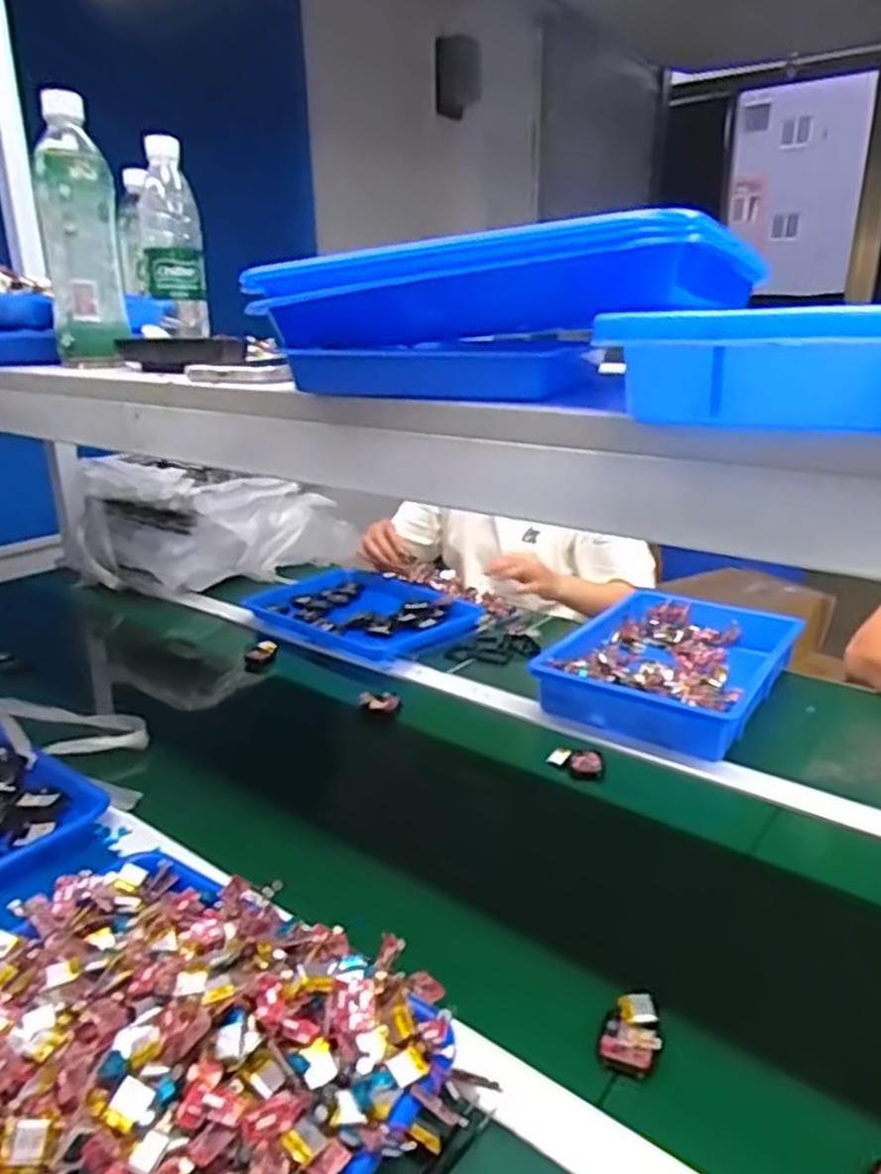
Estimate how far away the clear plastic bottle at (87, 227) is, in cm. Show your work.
Endpoints: (60, 89), (97, 367)
True size ≈ 24.7 cm
Size in the image = √((97 - 60)² + (367 - 89)²) = 280 px
Focal length ≈ 780 px
Depth = focal length · true size / size in the image = 780 · 24.7 / 280 = 68.8 cm
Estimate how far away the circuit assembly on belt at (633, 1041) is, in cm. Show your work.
Endpoints: (637, 992), (637, 1079)
True size ≈ 5.9 cm
Size in the image = 1079 - 992 = 87 px
Depth = focal length · true size / size in the image = 780 · 5.9 / 87 = 52.9 cm
